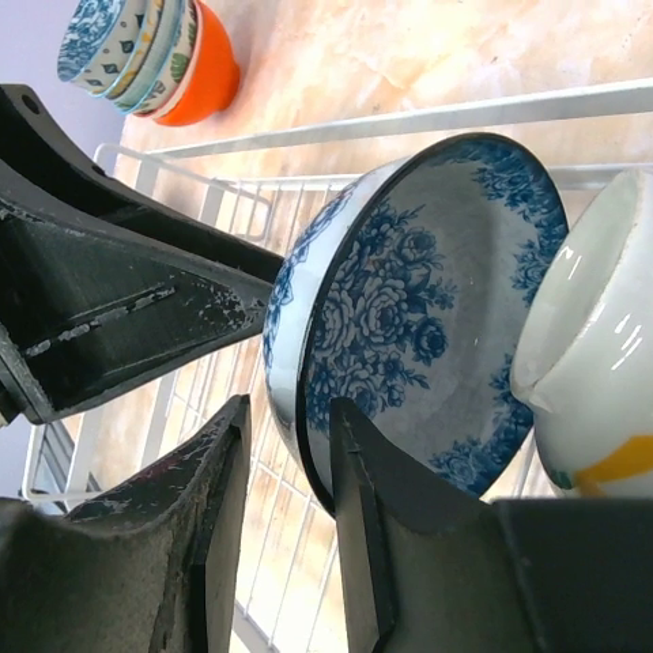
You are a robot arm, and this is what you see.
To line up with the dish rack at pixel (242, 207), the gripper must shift left.
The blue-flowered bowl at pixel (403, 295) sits six centimetres from the gripper's fingertips.
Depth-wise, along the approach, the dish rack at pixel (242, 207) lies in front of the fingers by thirty centimetres.
